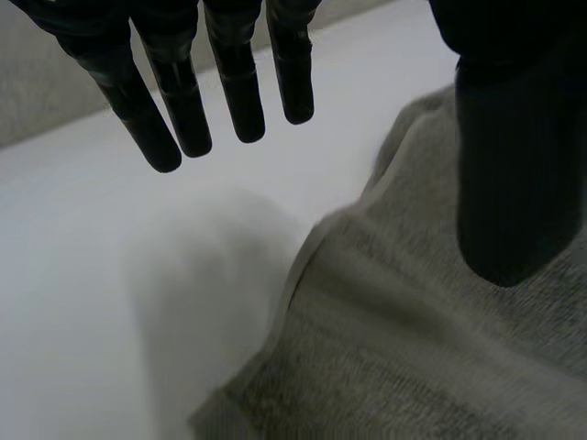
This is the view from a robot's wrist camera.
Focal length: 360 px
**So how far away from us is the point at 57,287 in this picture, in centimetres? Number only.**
29.6

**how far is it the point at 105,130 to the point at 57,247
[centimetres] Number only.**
23.3

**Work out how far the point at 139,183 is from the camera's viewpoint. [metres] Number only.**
0.388

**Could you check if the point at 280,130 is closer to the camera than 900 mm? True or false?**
True.

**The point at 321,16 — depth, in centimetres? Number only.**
69.6

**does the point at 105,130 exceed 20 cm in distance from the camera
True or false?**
True.

